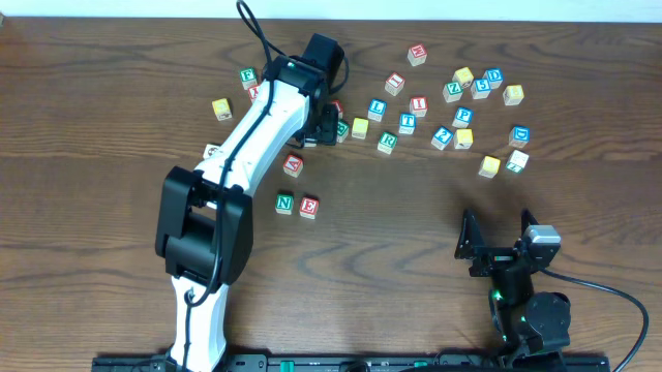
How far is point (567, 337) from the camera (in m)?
0.58
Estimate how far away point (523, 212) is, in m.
0.77
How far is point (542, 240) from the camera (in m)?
0.73
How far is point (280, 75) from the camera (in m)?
0.61
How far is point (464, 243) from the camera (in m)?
0.75
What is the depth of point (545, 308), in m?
0.60
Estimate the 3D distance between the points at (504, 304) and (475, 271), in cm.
6.3
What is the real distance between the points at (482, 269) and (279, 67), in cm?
41.5
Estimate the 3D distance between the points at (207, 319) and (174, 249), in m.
0.12
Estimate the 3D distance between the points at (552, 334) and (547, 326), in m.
0.01
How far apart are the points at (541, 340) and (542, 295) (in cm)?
5.6
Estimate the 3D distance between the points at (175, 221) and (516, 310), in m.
0.45
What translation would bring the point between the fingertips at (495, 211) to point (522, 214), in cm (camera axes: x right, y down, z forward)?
4.7, 0.6, 0.8
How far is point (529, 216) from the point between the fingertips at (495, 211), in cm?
5.2
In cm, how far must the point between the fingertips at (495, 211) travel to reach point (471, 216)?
5.7
